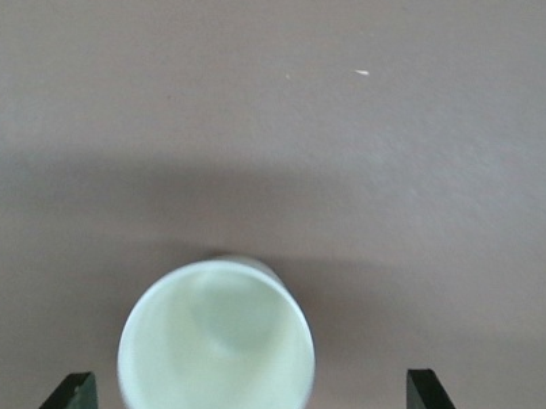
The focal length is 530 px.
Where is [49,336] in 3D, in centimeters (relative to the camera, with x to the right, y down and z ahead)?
(-12.3, 7.3, 29.3)

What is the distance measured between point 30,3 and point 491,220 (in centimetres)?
27.3

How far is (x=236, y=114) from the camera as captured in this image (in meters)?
0.278

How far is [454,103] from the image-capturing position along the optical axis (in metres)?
0.269

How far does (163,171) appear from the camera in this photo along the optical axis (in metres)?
0.283

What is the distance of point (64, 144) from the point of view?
0.287m

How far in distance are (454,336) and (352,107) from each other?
0.433 feet

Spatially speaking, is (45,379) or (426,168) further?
(45,379)

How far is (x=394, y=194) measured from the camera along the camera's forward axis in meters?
0.274

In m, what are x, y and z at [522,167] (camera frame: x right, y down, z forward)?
(0.130, -0.019, 0.268)

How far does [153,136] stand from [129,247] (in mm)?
62

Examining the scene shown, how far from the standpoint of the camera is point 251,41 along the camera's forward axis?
275 millimetres

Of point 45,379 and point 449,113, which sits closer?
point 449,113

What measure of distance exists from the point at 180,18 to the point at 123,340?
0.167 meters

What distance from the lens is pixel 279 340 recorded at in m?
0.281

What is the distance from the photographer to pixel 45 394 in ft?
0.968

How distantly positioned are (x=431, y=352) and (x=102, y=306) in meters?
0.179

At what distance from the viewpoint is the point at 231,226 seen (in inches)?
11.09

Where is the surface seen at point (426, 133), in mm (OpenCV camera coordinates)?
(80, -37, 271)

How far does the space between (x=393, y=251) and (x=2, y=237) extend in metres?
0.214
